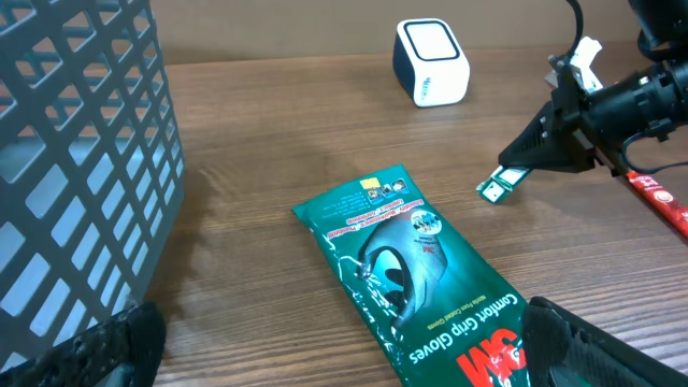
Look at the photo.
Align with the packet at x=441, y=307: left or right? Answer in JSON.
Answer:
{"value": "right"}
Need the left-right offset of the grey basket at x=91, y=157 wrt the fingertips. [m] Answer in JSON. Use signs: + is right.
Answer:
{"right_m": -0.141}
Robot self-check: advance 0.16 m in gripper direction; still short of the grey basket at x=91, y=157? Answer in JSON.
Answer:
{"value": false}
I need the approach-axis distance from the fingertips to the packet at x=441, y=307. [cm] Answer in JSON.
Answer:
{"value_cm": 14.7}
